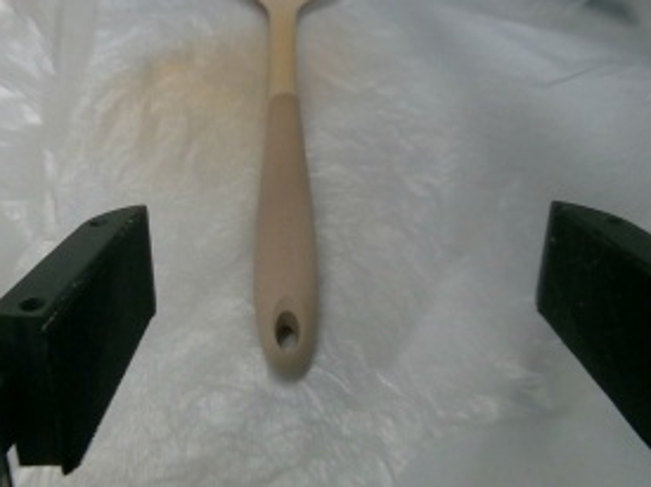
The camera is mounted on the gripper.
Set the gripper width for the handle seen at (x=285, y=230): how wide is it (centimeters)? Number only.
2.1
